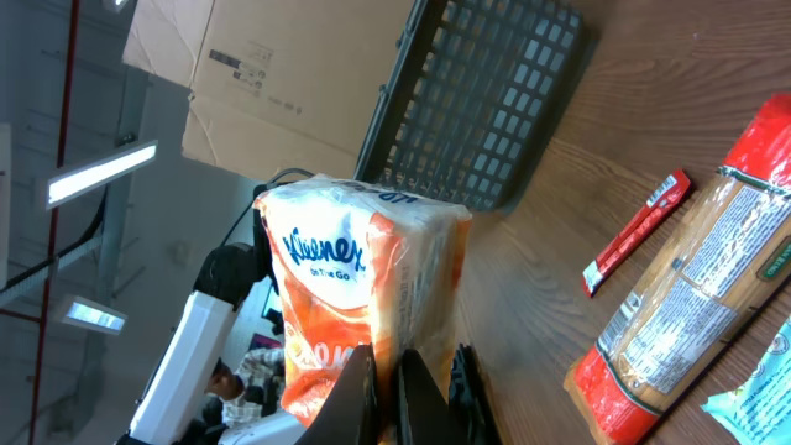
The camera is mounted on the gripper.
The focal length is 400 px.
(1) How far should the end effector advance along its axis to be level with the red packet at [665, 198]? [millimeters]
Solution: 277 millimeters
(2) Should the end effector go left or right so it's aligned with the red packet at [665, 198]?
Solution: Right
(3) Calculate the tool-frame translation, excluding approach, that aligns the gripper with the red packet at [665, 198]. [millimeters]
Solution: Right: 253 millimeters, then down: 64 millimeters
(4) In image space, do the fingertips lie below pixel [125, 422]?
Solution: No
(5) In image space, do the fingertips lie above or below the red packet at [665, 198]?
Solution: Below
